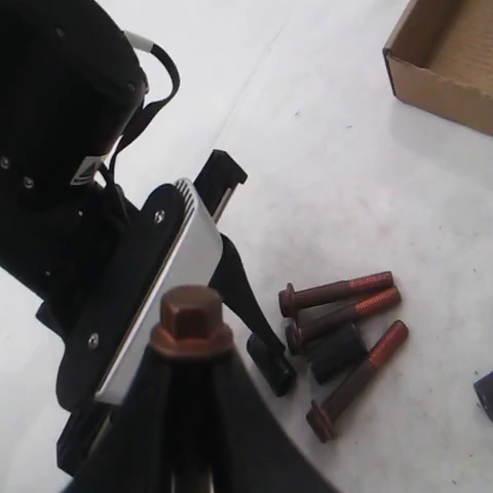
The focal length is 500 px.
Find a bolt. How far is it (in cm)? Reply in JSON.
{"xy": [323, 416], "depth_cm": 27.3}
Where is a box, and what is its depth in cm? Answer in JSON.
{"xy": [450, 53], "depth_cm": 34.6}
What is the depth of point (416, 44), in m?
0.336
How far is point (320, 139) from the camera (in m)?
0.379
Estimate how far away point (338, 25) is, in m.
0.427
